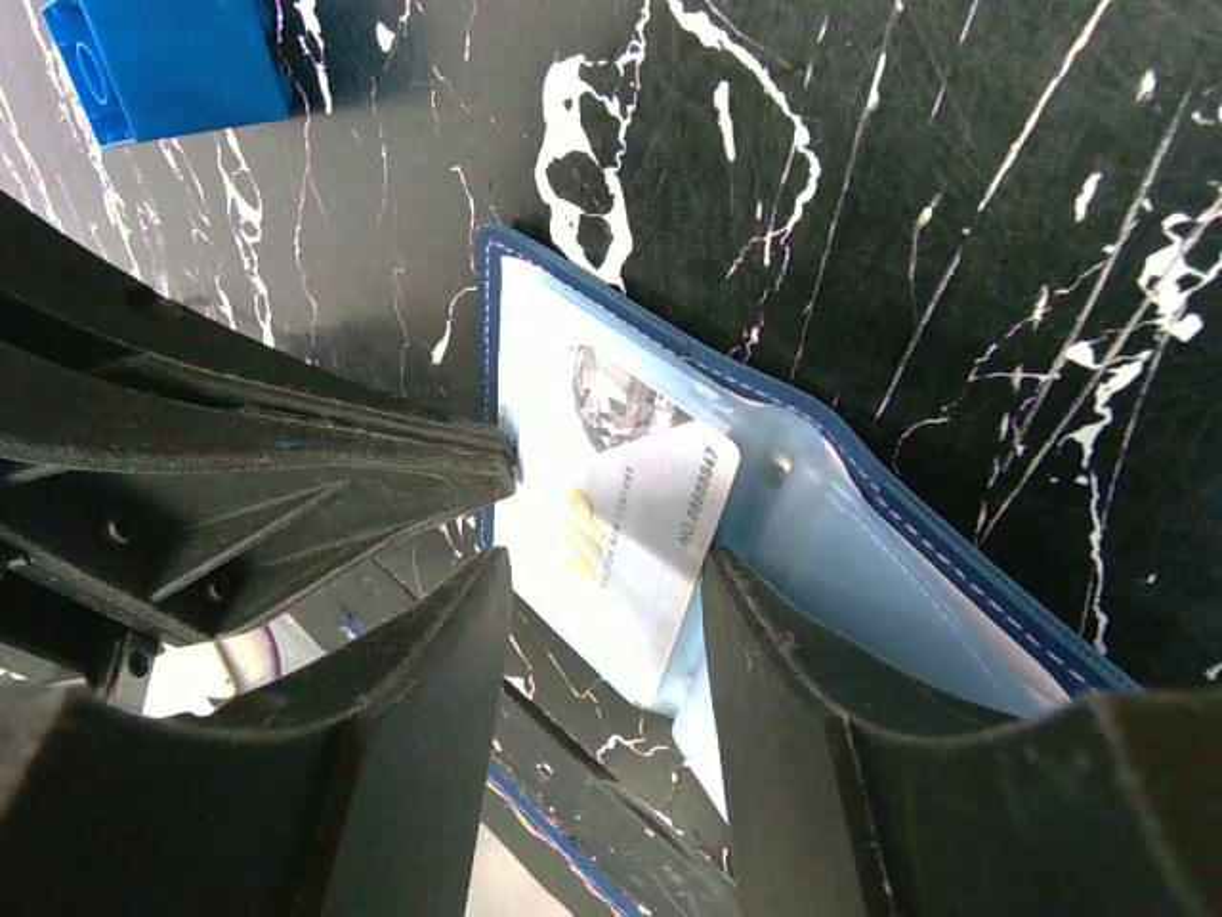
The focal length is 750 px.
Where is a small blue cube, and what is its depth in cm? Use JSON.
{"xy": [159, 67], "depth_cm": 17.0}
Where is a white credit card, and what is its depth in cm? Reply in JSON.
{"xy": [613, 514], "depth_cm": 15.8}
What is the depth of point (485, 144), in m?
0.155
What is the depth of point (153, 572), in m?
0.156
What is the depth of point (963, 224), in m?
0.098
